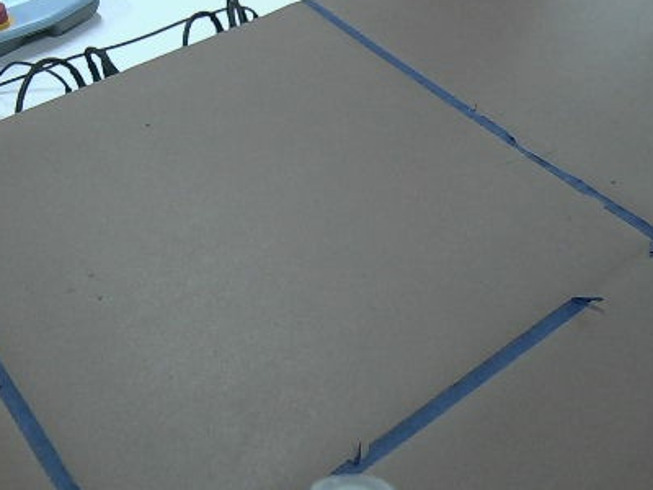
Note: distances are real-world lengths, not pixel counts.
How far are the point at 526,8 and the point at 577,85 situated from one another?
124 mm

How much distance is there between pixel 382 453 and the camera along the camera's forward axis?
400 millimetres

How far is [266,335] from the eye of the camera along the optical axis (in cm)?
45.2

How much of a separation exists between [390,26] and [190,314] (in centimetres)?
36.3

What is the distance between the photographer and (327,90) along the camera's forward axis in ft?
2.054

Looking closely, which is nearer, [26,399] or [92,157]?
[26,399]

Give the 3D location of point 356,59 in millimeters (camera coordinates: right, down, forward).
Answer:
(26, -159, 659)

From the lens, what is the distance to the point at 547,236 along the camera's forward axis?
0.516 metres

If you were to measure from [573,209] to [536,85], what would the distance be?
0.484 ft

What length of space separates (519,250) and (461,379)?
0.375 feet

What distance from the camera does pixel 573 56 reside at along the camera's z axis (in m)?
0.668

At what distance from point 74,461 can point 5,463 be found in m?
0.036

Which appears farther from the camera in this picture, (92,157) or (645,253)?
(92,157)

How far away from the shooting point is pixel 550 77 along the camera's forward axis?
25.36 inches

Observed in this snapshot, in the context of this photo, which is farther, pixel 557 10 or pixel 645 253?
pixel 557 10

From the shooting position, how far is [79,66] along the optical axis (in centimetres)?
75.7

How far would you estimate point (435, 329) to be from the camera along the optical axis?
0.458 meters

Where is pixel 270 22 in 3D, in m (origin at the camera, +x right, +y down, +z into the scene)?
(-0.052, -0.203, 0.699)

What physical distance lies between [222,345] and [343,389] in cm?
7.7

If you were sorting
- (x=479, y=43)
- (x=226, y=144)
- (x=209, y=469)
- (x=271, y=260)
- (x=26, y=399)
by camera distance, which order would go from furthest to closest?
(x=479, y=43), (x=226, y=144), (x=271, y=260), (x=26, y=399), (x=209, y=469)

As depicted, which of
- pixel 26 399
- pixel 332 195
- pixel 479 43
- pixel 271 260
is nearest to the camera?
pixel 26 399

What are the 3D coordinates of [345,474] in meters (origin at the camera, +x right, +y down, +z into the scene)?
(0.010, 0.119, 0.391)

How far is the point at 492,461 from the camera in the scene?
398 millimetres
